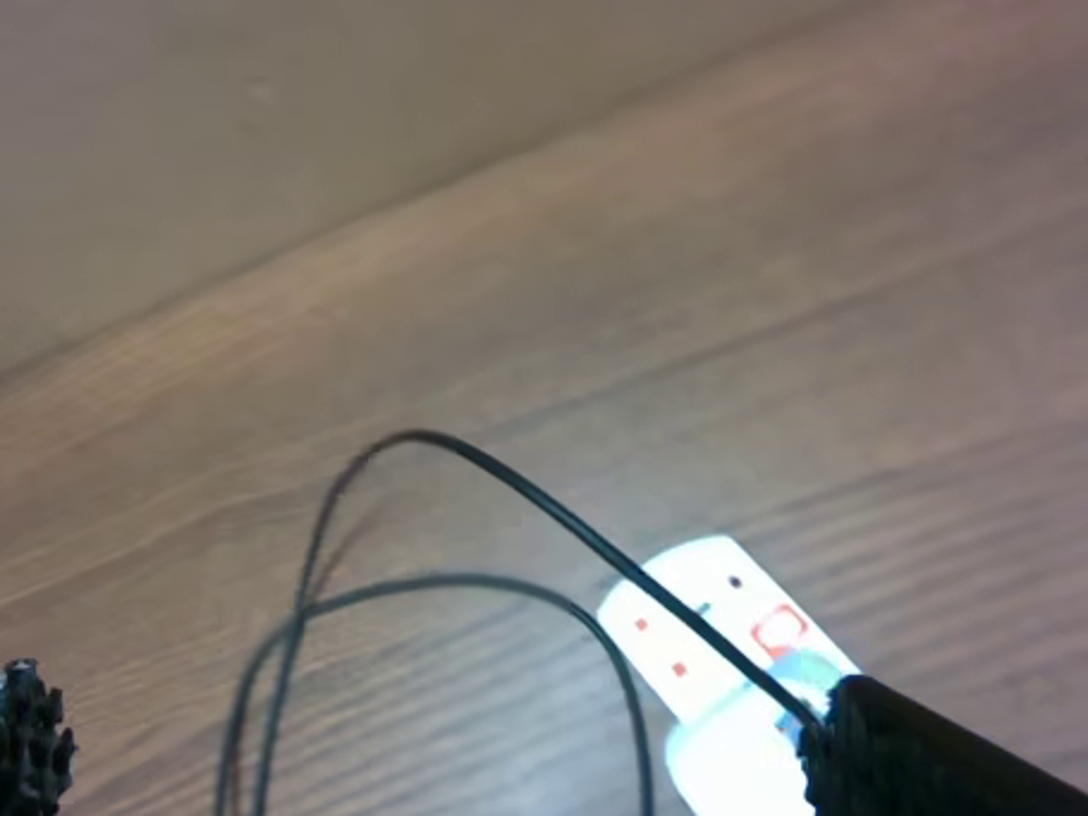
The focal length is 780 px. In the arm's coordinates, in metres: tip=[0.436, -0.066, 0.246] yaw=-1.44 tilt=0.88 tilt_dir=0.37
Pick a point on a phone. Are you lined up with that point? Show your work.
Phone: at (730, 745)
Spot straight below the gripper: (620, 754)
Error right in the picture ~ 0.042 m
Error up in the picture ~ 0.002 m
Picture right, in the arm's axes = (cos(yaw), sin(yaw)) = (cos(-1.44), sin(-1.44)) = (0.130, -0.991)
Picture up, in the arm's axes = (-sin(yaw), cos(yaw)) = (0.991, 0.130)
Move = error right * picture right + error up * picture up = 0.042 * (0.130, -0.991) + 0.002 * (0.991, 0.130) = (0.007, -0.041) m
New position = tip + move = (0.436, -0.066) + (0.007, -0.041) = (0.443, -0.107) m
Distance to move = sqrt(0.007**2 + (-0.041)**2) = 0.042 m
Lined up (within 0.02 m)? 0.042 >= 0.02, so no
